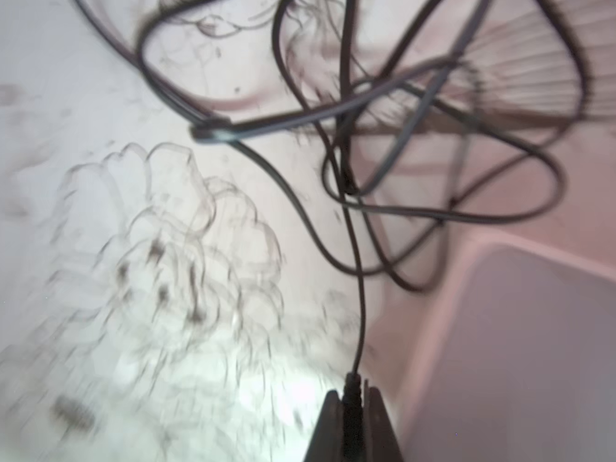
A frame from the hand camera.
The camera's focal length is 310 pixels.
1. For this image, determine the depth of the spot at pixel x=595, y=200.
7.7 cm.
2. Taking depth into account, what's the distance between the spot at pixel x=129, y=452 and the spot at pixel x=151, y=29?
16.2 cm.
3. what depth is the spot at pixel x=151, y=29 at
11.7 cm.
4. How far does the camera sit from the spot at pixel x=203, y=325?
12.7 cm.
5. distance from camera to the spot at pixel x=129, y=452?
14.9 cm.
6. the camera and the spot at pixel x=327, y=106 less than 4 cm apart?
No.
